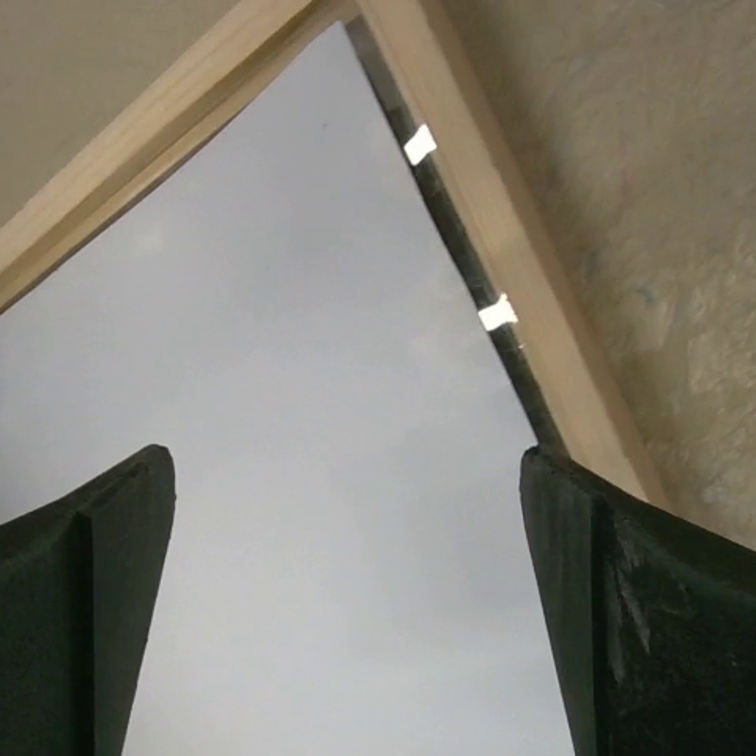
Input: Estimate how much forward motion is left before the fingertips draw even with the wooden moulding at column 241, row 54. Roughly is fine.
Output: 13 centimeters.
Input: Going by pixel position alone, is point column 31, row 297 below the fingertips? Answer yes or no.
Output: No.
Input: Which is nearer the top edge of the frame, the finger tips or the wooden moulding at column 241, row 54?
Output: The wooden moulding at column 241, row 54.
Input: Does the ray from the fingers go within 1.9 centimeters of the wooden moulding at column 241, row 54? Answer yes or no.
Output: No.
